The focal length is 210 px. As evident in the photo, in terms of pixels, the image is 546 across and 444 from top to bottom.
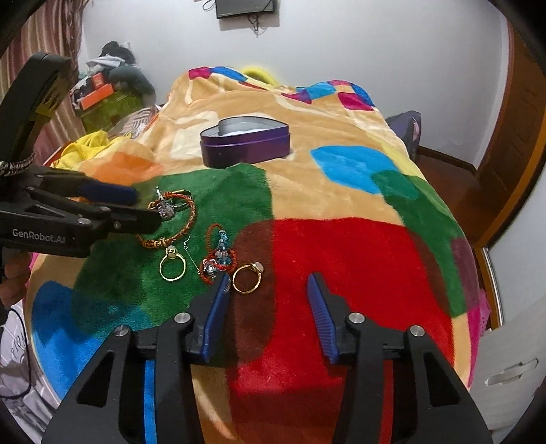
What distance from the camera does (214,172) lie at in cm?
21.2

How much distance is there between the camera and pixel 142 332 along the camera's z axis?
0.068 metres

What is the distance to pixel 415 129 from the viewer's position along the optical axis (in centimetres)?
100.7

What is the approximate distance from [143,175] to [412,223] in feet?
0.945

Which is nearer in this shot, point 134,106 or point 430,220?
point 430,220

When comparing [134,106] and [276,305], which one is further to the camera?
[134,106]

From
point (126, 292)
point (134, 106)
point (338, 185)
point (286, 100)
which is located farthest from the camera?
point (134, 106)

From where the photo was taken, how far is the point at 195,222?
6.29 inches

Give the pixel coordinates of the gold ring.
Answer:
(246,278)

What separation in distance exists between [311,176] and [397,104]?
1570 mm

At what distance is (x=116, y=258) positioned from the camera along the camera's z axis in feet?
0.434

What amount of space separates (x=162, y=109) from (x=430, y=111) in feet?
5.761

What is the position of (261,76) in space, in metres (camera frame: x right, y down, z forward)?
(-0.027, -1.045, 1.207)

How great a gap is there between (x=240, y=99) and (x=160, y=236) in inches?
12.82

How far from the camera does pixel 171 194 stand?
0.182m

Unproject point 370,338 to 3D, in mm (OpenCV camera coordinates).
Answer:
(38, 41, 62)

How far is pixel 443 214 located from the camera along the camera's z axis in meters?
0.167

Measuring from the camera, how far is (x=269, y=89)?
68.8 centimetres
